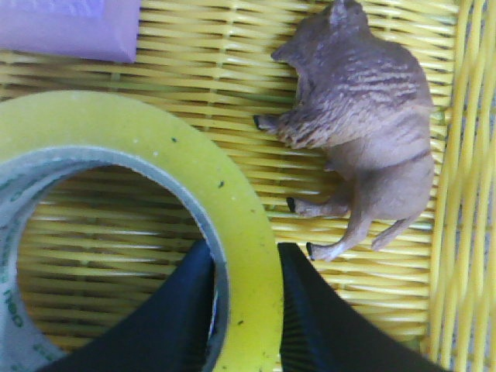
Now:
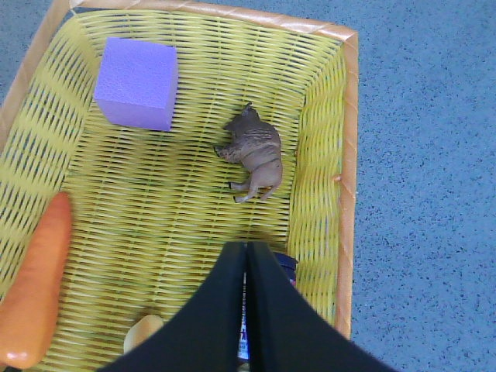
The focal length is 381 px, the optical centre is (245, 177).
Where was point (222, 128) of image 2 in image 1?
[268, 52]
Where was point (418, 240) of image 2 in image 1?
out of view
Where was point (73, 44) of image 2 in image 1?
out of view
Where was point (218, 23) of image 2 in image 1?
out of view
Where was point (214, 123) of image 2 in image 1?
[245, 38]
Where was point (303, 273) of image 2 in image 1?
out of view
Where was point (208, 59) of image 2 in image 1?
out of view
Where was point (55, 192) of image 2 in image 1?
out of view
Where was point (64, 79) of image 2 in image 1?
out of view
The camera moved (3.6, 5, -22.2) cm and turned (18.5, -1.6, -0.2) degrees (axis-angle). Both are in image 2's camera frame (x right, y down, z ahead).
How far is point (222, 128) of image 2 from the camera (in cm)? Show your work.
Match in image 1: (268, 52)
Lens distortion: small
Corrected for the turn = (268, 52) rotated by (-18.5, 1.6, 0.2) degrees = (278, 179)
Parallax in x = 278 - 222 = 56 px
Pixels from centre = 278 - 245 = 33 px
Depth = (focal length * move right - pixels from centre * move ahead) / parallax = (381 * 3.6 - 33 * (-22.2)) / 56 = (1371.6 - (-732.6)) / 56 = 2104.2 / 56 = 37.6 cm
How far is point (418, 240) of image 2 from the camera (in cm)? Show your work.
Match in image 1: out of view, so can't triangulate
Depth ~ 36.2 cm
